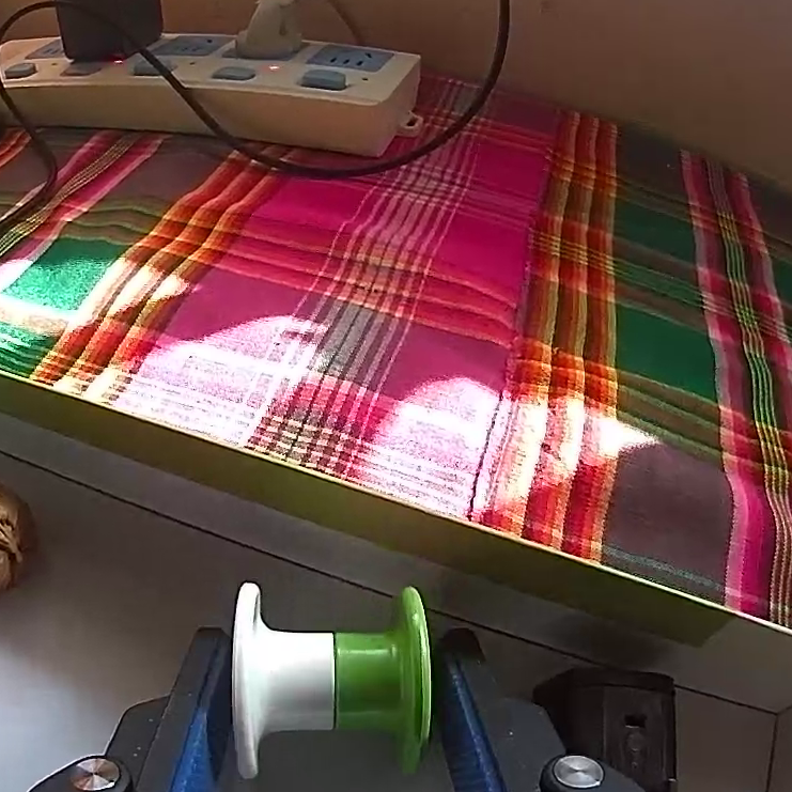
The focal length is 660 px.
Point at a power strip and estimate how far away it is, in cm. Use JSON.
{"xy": [329, 96], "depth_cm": 22.7}
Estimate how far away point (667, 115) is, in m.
0.277
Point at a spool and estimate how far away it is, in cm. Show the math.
Location: (293, 680)
Endpoints: (232, 680), (430, 680)
Size in the image = 430 − 232 = 198 px
True size ≈ 3.1 cm
Distance = focal length × true size ÷ size in the image = 660 × 3.1 ÷ 198 = 10.3 cm
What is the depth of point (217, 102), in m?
0.239
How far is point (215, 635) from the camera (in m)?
0.113
